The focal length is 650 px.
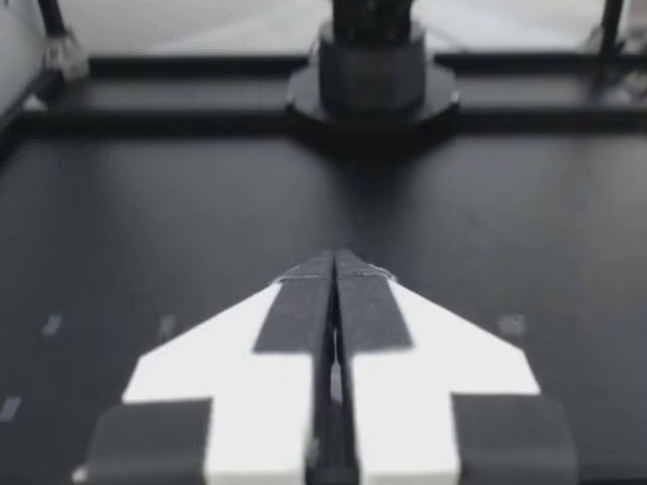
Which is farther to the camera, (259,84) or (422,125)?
(259,84)

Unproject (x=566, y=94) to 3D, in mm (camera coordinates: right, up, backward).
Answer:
(278, 181, -805)

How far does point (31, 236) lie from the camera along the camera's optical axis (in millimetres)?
605

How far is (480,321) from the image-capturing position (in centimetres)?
49.0

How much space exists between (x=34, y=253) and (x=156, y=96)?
342 mm

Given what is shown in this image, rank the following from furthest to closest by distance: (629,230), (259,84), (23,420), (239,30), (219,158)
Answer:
1. (239,30)
2. (259,84)
3. (219,158)
4. (629,230)
5. (23,420)

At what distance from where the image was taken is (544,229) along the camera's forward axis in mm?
579

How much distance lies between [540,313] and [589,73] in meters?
0.486

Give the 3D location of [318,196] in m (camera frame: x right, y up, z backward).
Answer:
(-0.024, 0.042, -0.639)

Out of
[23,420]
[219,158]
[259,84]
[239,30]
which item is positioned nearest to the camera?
[23,420]

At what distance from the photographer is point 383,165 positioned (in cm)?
68.4

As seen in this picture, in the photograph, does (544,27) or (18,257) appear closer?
(18,257)

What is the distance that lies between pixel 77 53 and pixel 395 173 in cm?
54.7

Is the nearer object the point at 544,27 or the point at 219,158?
the point at 219,158

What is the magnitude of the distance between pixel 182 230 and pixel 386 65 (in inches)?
11.07

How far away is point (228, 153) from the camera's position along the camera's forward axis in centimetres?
72.1

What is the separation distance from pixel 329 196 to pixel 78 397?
0.298 meters

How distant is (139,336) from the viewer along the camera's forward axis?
0.493m

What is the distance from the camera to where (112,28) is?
1.010 metres

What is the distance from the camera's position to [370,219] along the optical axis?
604 millimetres

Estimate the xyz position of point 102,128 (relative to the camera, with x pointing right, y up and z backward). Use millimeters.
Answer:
(-293, 134, -783)

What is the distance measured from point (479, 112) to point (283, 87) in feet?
0.890

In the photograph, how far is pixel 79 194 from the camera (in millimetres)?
663
